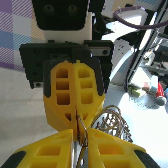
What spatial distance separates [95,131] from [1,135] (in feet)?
1.422

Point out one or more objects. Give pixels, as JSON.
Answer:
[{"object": "keyring", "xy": [84, 127]}]

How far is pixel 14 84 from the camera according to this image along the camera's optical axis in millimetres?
606

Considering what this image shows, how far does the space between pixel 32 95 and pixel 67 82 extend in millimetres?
513

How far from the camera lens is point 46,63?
0.121 meters

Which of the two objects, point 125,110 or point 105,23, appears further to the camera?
point 125,110

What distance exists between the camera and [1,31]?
2.166 feet

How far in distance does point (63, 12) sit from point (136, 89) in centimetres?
76.5

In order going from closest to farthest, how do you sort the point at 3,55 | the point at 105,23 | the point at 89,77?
the point at 89,77
the point at 105,23
the point at 3,55

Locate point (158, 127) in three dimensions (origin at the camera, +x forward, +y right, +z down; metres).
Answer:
(0.617, 0.328, 0.191)

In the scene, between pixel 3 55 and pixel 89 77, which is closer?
pixel 89 77

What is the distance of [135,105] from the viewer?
0.699 meters

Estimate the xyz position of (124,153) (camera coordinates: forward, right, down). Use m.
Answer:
(0.063, 0.018, 0.032)

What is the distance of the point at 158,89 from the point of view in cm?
82.6

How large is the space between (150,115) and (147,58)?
0.677 meters

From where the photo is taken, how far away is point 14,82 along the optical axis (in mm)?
620

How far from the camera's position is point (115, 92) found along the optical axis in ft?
2.474

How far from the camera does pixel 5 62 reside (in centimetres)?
75.3
